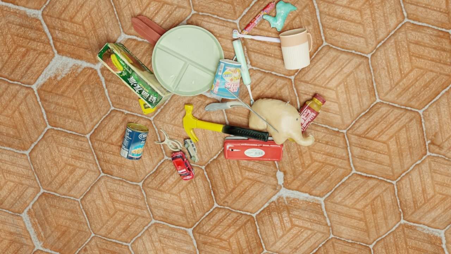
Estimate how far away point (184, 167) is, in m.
1.105
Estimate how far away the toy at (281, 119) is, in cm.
102.9
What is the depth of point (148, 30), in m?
1.004
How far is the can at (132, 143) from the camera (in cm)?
111.8
